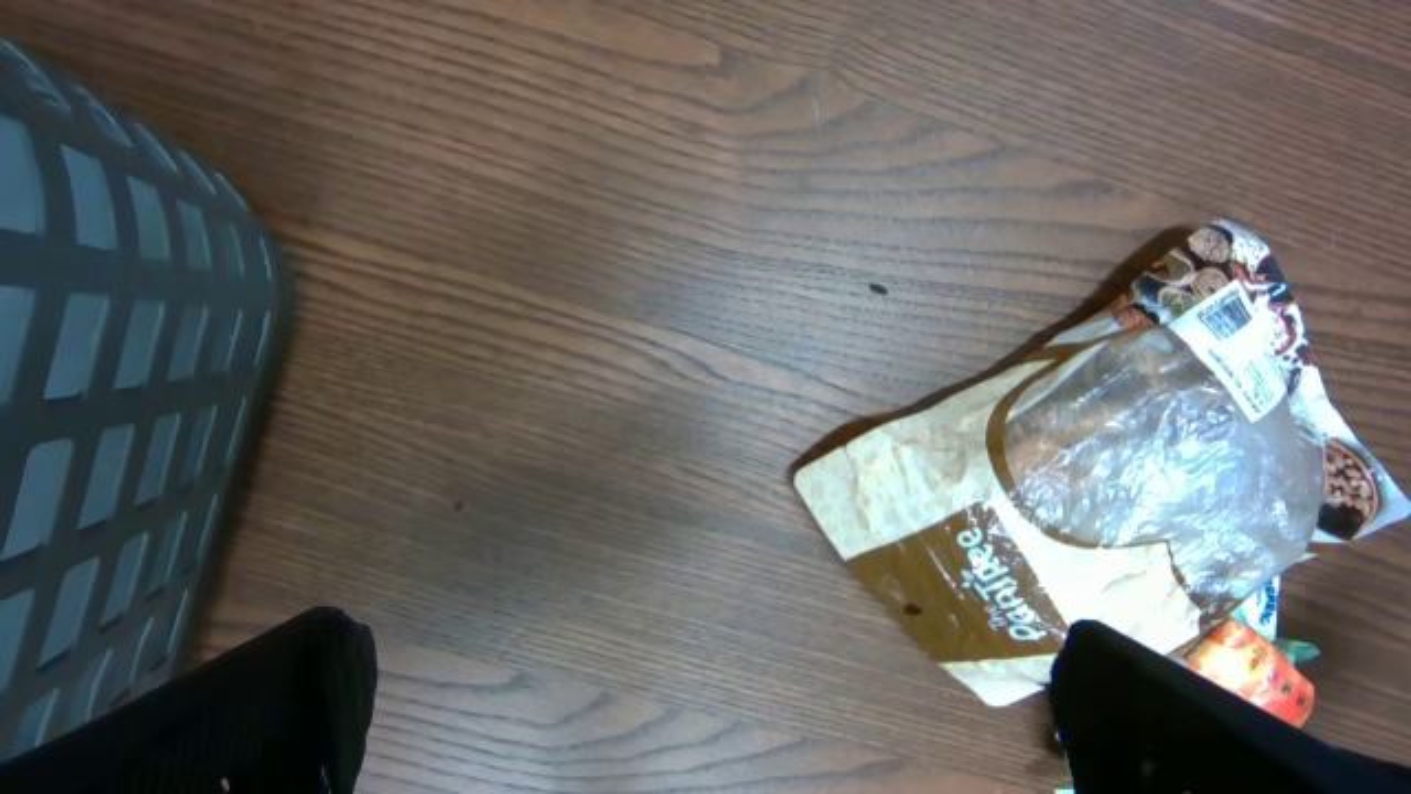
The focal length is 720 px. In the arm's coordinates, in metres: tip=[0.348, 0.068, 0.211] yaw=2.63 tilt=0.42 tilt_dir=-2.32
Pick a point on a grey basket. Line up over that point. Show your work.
Grey basket: pixel (144, 285)
Going straight down, the gripper lands at: (654, 449)
Offset right in the picture: about -0.136 m
Offset up in the picture: about 0.058 m
Picture right, in the arm's axes = (cos(yaw), sin(yaw)) = (cos(2.63), sin(2.63)) = (-0.872, 0.490)
Picture up, in the arm's axes = (-sin(yaw), cos(yaw)) = (-0.490, -0.872)
Move = offset right * picture right + offset up * picture up = -0.136 * (-0.872, 0.490) + 0.058 * (-0.490, -0.872) = (0.090, -0.117) m
Target = tip + move = (0.348, 0.068) + (0.090, -0.117) = (0.438, -0.049) m
Length of the move = sqrt(0.090^2 + (-0.117)^2) = 0.148 m
Lined up before the move (within 0.02 m)? 0.148 >= 0.02, so no
